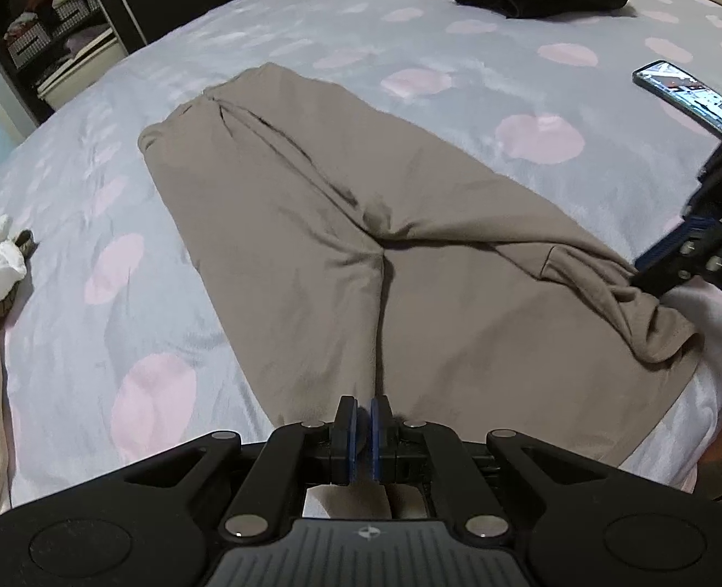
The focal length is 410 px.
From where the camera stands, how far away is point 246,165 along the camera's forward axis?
30.5cm

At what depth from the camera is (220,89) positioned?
1.469ft

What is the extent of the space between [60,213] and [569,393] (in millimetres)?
555

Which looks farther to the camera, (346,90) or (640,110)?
(346,90)

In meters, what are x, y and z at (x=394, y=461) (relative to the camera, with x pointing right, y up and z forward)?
(0.008, -0.041, 0.095)

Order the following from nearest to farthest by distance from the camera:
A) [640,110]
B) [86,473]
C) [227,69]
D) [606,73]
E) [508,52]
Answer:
[86,473] < [640,110] < [606,73] < [508,52] < [227,69]

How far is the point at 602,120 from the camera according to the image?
10.36 inches

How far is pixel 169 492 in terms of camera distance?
2.51 inches

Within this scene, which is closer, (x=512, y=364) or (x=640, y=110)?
(x=512, y=364)

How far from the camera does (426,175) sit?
0.815ft

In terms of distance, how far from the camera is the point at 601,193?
21.9 cm

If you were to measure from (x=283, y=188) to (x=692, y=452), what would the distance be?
28.7cm

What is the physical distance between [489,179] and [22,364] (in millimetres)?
394

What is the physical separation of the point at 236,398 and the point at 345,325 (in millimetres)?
68

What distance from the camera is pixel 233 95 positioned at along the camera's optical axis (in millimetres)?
419

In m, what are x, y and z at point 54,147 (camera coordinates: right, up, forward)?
(-0.678, 0.331, 0.676)

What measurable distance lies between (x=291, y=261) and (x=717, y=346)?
0.24 m

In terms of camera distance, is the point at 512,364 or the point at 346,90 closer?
the point at 512,364

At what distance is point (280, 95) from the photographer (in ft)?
1.27

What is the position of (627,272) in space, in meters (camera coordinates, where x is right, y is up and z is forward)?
(0.131, 0.011, 0.172)

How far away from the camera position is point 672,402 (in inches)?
5.50

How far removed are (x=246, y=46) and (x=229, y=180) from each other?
0.49m

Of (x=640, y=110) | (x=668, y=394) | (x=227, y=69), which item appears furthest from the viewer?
(x=227, y=69)
